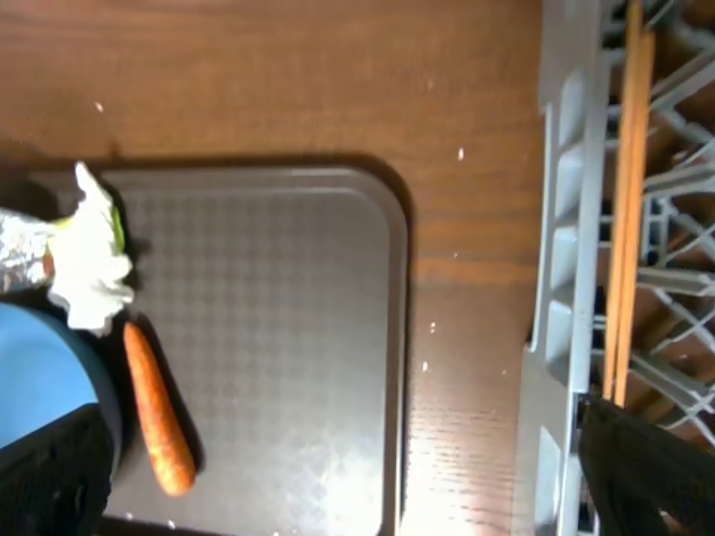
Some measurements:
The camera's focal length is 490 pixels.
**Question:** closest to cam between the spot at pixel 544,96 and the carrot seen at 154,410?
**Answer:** spot at pixel 544,96

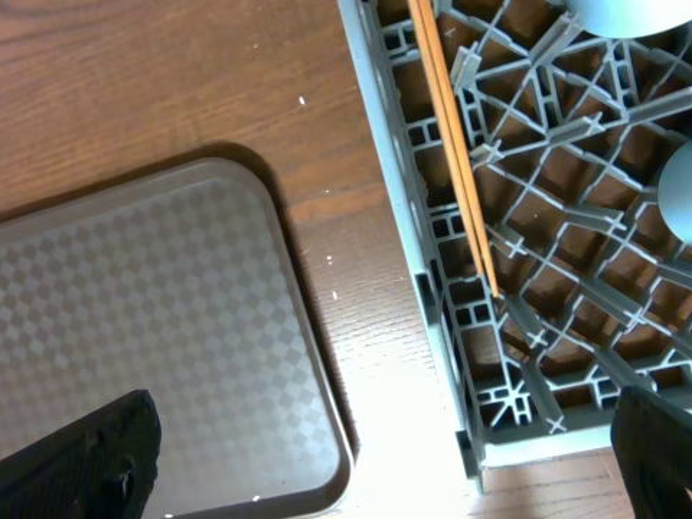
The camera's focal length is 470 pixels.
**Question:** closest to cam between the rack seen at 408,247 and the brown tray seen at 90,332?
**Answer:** rack

